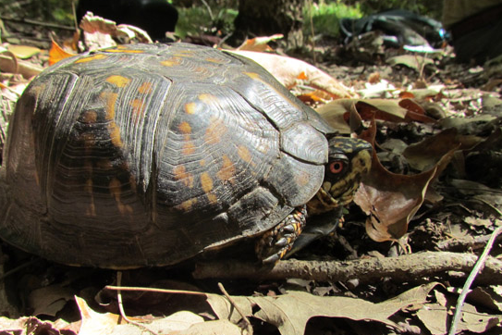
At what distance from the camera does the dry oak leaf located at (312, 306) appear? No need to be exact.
Looks like 17 centimeters.
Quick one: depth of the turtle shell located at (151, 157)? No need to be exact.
About 18 centimeters from the camera.
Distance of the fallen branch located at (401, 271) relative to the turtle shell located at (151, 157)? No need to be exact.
Around 10 centimeters, point to point.
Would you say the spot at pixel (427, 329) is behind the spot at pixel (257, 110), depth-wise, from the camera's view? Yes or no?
no
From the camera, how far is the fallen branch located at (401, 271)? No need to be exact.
That's 17 centimeters.
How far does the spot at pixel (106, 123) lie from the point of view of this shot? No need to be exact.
I'd estimate 18 centimeters.
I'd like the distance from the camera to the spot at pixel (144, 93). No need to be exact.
Its depth is about 18 centimeters.
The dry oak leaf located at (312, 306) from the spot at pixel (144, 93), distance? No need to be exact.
It comes to 10 centimeters.
